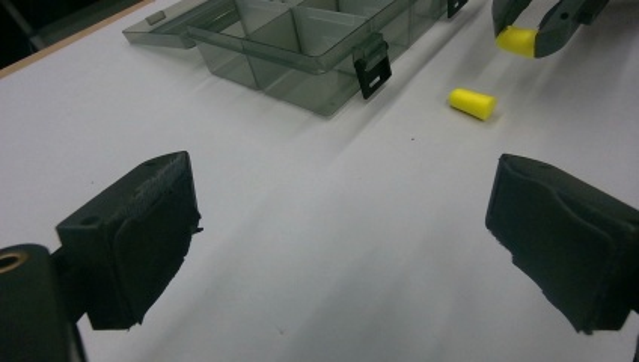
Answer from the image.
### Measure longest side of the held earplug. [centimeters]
~1.8 cm

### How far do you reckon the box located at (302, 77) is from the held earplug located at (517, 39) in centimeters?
~11.3 cm

